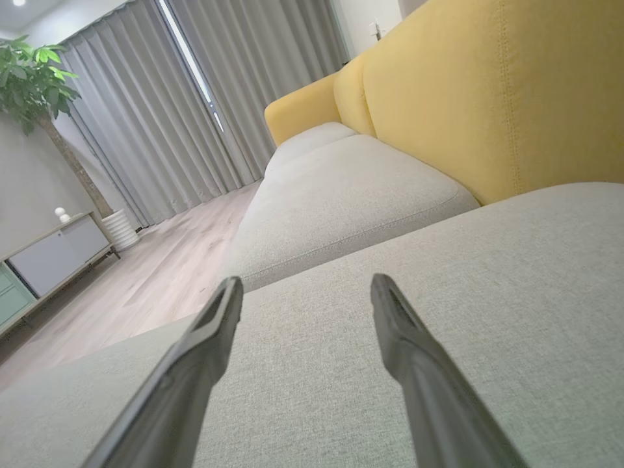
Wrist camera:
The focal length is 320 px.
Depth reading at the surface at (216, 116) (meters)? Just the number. 3.45
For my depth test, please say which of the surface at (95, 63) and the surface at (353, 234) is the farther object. surface at (95, 63)
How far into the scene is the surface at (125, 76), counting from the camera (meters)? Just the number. 3.27
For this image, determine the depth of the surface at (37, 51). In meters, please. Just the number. 2.57
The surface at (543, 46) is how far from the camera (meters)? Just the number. 0.46
